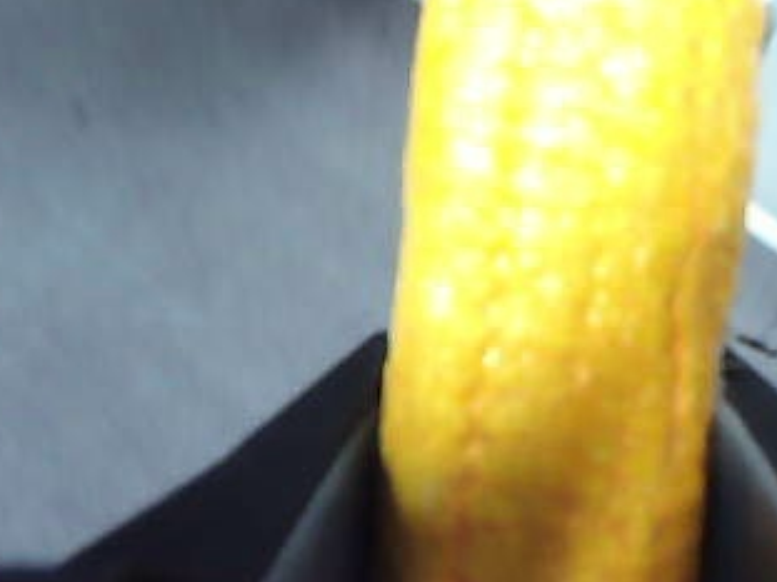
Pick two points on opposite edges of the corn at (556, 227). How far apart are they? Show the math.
Actual span ≈ 3.0 cm
Edge pixels: (403, 213), (741, 245)
Span in the image = sqrt((741 - 403)^2 + (245 - 213)^2) = 340 px
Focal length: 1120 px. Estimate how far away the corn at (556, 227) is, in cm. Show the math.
Depth = focal length * actual span / span in the image = 1120 * 3.0 / 340 = 9.9 cm
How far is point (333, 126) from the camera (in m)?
0.439
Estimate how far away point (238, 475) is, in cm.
9.3
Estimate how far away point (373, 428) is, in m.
0.107
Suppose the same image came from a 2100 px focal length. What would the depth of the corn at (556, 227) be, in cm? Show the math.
Depth = focal length * actual span / span in the image = 2100 * 3.0 / 340 = 18.5 cm
